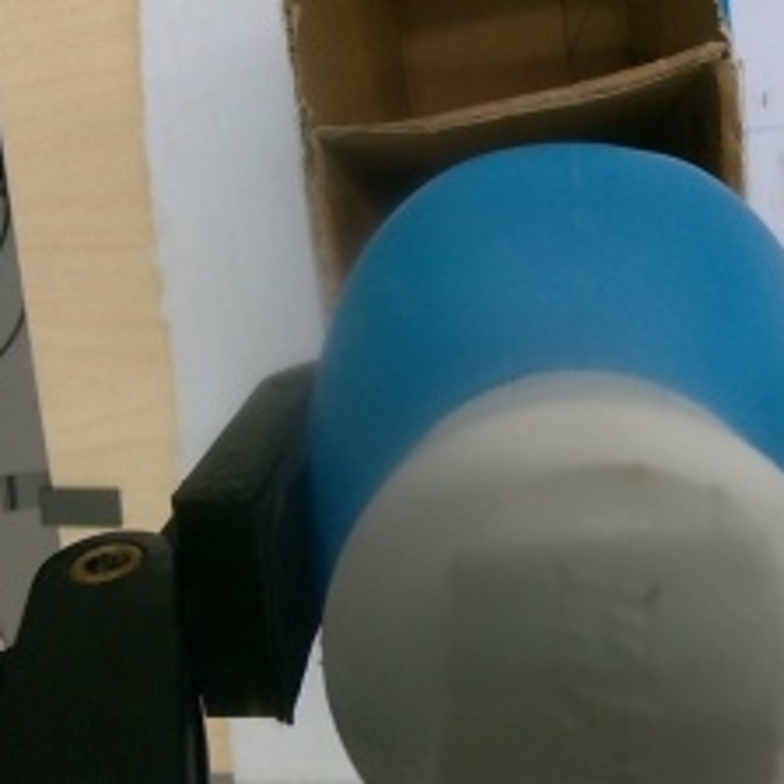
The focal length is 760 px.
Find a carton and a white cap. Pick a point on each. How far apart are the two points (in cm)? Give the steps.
Carton: pixel (474, 47), depth: about 32.2 cm
White cap: pixel (593, 617), depth: about 5.7 cm
Gap across the image: about 15.4 cm
Depth gap = 32.2 - 5.7 = 26.5 cm
Distance = sqrt(gap across the image^2 + depth gap^2) = sqrt(15.4^2 + 26.5^2) = 30.6 cm
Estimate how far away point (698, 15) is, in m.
0.184
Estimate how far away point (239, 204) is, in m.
0.345
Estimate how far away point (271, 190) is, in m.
0.343
